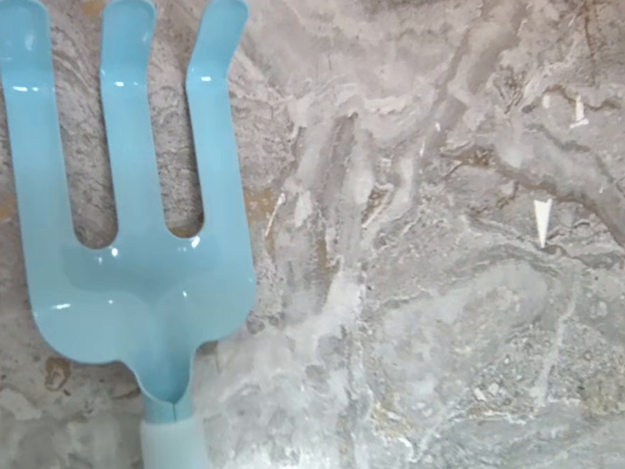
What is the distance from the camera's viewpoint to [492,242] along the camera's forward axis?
0.199 m

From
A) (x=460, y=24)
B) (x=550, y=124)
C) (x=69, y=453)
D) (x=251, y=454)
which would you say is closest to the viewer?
(x=69, y=453)

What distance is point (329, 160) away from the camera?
0.165 metres

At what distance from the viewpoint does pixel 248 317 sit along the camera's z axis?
147 mm

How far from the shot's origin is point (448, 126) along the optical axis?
191mm

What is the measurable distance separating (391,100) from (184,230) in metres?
0.089

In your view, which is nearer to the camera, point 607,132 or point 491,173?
point 491,173

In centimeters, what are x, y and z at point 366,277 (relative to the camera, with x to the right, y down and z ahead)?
(1.7, 1.4, 17.0)

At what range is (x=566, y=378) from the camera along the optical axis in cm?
21.4

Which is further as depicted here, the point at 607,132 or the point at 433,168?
the point at 607,132

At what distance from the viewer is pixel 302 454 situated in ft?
0.506

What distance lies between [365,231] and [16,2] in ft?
0.408

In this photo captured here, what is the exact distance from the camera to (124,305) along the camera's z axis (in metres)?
0.127

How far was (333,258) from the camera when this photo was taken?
164 millimetres

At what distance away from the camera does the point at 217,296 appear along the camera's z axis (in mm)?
141

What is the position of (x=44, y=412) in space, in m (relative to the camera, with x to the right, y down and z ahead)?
(-0.073, 0.046, 0.117)

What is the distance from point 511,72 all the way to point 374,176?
3.06 inches

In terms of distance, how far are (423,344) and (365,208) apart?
5.1 centimetres

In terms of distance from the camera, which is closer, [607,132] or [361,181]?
[361,181]

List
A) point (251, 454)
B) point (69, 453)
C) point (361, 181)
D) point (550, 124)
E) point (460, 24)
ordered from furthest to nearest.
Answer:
point (550, 124)
point (460, 24)
point (361, 181)
point (251, 454)
point (69, 453)

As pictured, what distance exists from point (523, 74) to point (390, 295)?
10.5 centimetres

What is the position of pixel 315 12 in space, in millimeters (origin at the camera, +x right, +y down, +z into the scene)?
(0, -71, 165)

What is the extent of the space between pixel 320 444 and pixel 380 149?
0.098 meters
